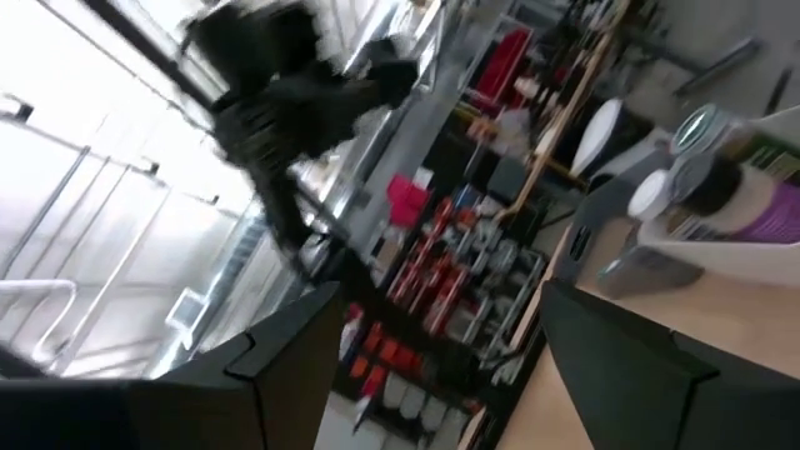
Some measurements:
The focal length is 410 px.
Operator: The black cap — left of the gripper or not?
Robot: nope
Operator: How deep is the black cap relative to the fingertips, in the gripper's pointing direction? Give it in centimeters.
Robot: 16.8
